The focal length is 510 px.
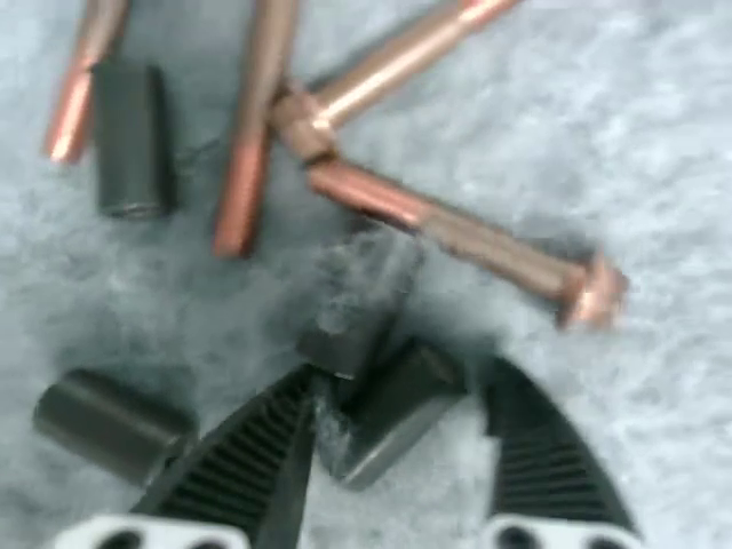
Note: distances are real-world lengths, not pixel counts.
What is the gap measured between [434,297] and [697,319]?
5.8cm

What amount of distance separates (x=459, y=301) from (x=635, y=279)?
3.9cm

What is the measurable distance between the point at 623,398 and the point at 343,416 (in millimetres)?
63

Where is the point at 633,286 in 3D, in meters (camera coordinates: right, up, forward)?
(0.057, -0.003, 0.116)

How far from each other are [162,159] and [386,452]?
8.4 centimetres

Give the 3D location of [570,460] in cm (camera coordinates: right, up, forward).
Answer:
(3.3, -3.2, 9.0)

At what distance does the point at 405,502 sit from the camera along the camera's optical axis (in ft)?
0.400

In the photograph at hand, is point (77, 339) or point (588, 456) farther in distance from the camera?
point (77, 339)

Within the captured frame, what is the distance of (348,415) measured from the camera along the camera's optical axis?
11.3 centimetres

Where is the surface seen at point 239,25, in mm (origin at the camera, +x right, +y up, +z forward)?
(-34, 61, 127)

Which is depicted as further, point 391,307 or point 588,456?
point 391,307

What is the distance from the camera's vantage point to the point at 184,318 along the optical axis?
0.426 ft

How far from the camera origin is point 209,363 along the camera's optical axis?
129mm

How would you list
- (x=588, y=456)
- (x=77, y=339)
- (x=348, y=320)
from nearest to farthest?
(x=588, y=456) < (x=348, y=320) < (x=77, y=339)

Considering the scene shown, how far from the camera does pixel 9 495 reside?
0.450 feet

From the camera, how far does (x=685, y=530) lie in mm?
115

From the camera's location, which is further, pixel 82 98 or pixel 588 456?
pixel 82 98

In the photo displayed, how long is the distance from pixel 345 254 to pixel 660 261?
0.070 m

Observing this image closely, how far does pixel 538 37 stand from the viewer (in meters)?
0.118

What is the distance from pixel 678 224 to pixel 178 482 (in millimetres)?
112

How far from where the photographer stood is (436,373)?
0.108m

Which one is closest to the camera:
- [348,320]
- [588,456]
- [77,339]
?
[588,456]

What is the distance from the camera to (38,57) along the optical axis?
0.134 meters
